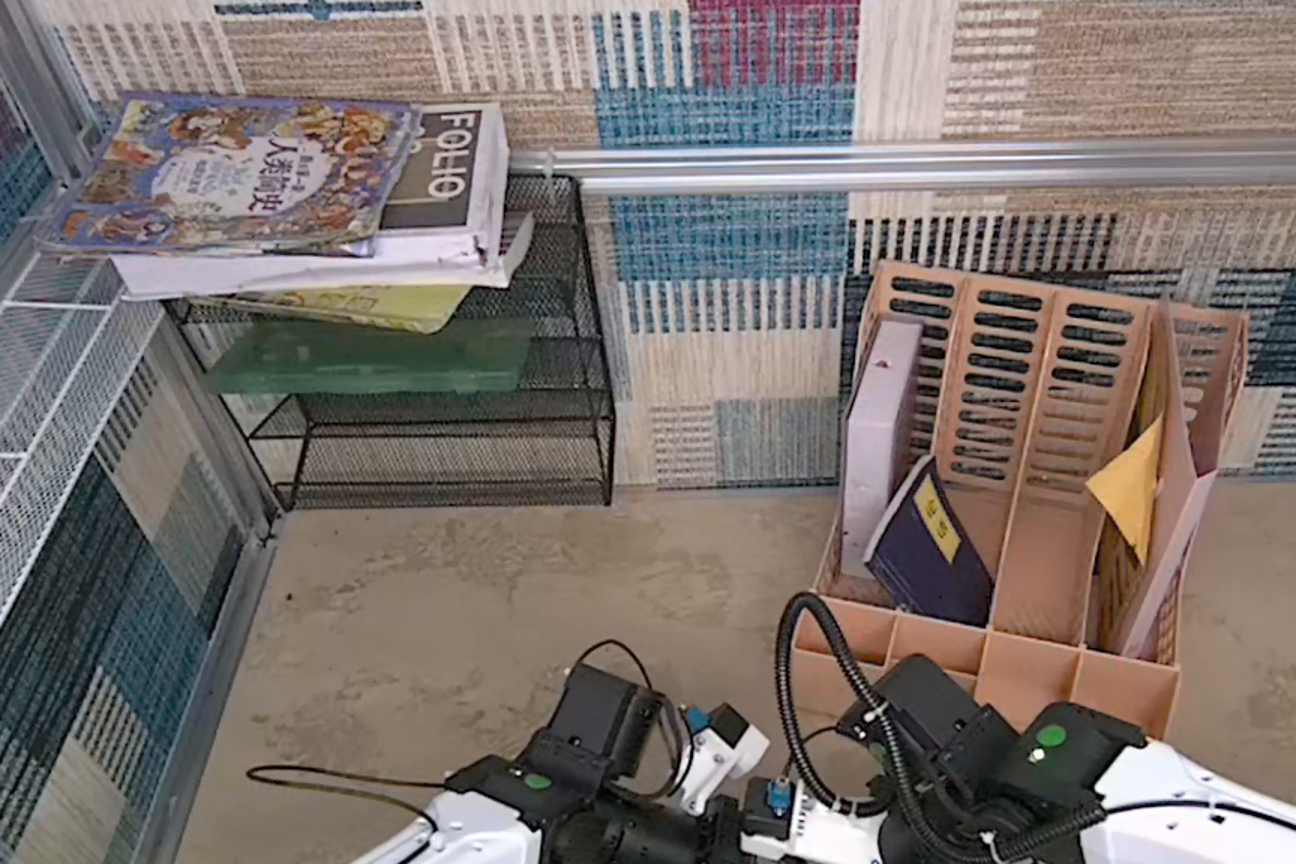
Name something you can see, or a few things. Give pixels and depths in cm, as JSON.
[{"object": "black wire shelf rack", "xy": [348, 408], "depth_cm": 116.9}, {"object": "white book in organizer", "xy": [884, 413], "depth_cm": 99.7}, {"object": "yellow envelope", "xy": [1127, 488], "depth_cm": 87.9}, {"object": "dark purple book", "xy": [924, 554], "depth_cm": 104.3}]
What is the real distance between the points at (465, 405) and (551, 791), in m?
0.634
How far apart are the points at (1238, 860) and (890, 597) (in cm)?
49.7
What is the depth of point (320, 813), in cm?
59.2
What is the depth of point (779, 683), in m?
0.708
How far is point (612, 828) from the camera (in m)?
0.726
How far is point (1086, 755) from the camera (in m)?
0.595
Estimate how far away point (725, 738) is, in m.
0.802
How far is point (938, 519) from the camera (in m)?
1.058
